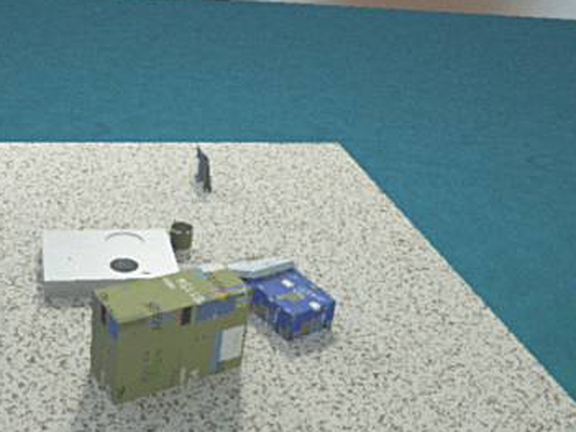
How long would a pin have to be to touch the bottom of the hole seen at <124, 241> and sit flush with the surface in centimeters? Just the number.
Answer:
0.3
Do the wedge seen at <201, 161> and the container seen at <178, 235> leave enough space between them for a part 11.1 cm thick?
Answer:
Yes.
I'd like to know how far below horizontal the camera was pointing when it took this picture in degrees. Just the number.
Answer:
27
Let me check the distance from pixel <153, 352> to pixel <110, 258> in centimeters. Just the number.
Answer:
24.9
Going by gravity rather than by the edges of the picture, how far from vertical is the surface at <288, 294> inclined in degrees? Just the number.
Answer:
90
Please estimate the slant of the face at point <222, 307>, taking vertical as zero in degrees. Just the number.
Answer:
0
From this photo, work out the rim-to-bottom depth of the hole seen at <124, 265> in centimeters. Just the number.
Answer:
1.7
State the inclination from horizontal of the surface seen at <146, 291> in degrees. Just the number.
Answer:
0
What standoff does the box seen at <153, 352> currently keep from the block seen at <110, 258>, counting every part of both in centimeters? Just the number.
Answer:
10.0
